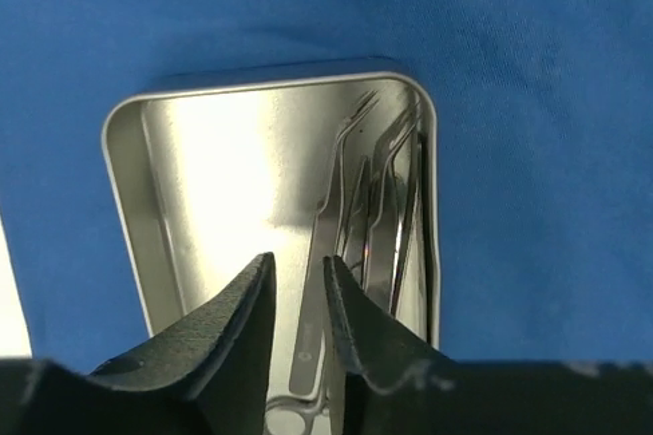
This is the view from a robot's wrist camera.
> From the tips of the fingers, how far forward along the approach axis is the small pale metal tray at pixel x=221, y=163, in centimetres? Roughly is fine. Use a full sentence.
In the pointing direction, the distance still to close between the jaws and the small pale metal tray at pixel x=221, y=163 is 4 centimetres.
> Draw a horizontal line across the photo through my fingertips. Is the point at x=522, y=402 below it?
Yes.
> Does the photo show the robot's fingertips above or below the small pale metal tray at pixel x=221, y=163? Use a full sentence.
The robot's fingertips appear below the small pale metal tray at pixel x=221, y=163 in the photo.
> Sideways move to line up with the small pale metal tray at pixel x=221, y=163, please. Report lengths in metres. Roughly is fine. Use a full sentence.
With respect to the gripper tips, the lateral displacement of the small pale metal tray at pixel x=221, y=163 is 0.03 metres to the left.
